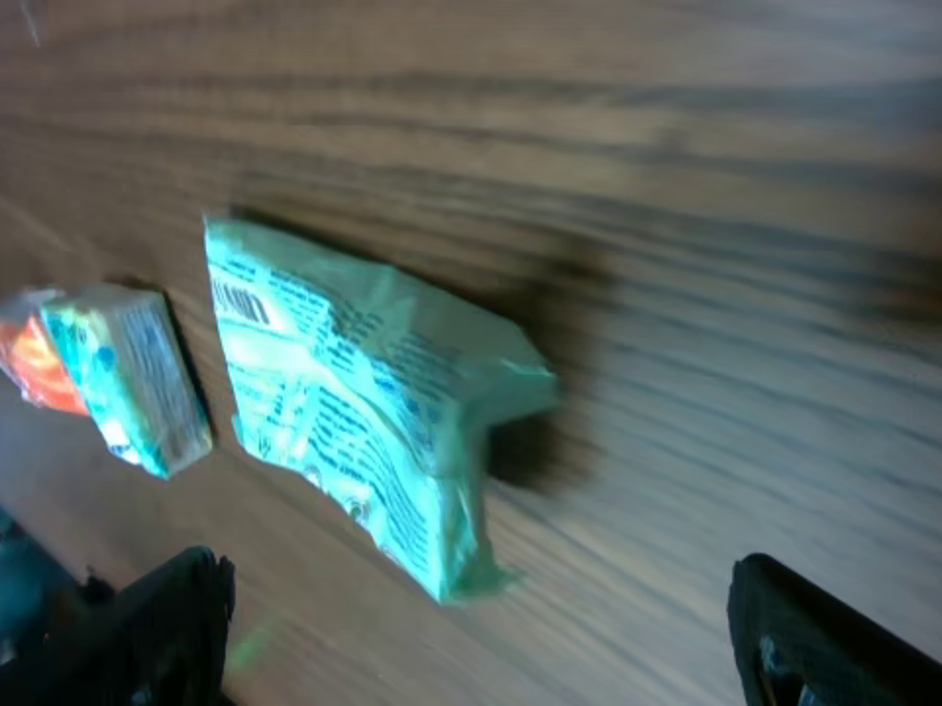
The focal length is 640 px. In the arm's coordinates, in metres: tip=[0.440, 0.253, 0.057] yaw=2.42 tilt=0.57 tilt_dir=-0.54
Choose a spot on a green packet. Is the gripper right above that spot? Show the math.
Green packet: at (377, 369)
Spot straight below the gripper: (642, 392)
Offset right in the picture ≈ -0.049 m
Offset up in the picture ≈ 0.005 m
Picture right, in the arm's axes = (cos(yaw), sin(yaw)) = (cos(2.42), sin(2.42)) = (-0.751, 0.661)
Picture up, in the arm's axes = (-sin(yaw), cos(yaw)) = (-0.661, -0.751)
Move = offset right · picture right + offset up · picture up = -0.049 · (-0.751, 0.661) + 0.005 · (-0.661, -0.751) = (0.033, -0.036) m
New position = tip + move = (0.440, 0.253) + (0.033, -0.036) = (0.473, 0.217) m
Distance to move = √(0.033² + (-0.036)²) = 0.049 m
Lined up (within 0.02 m)? 0.049 ≥ 0.02, so no
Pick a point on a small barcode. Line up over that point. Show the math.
Small barcode: at (234, 297)
Spot straight below the gripper: (642, 392)
Offset right in the picture ≈ -0.109 m
Offset up in the picture ≈ 0.003 m
Picture right, in the arm's axes = (cos(yaw), sin(yaw)) = (cos(2.42), sin(2.42)) = (-0.751, 0.661)
Picture up, in the arm's axes = (-sin(yaw), cos(yaw)) = (-0.661, -0.751)
Move = offset right · picture right + offset up · picture up = -0.109 · (-0.751, 0.661) + 0.003 · (-0.661, -0.751) = (0.080, -0.074) m
New position = tip + move = (0.440, 0.253) + (0.080, -0.074) = (0.520, 0.179) m
Distance to move = √(0.080² + (-0.074)²) = 0.109 m
Lined up to begin with (within 0.02 m)? 0.109 ≥ 0.02, so no
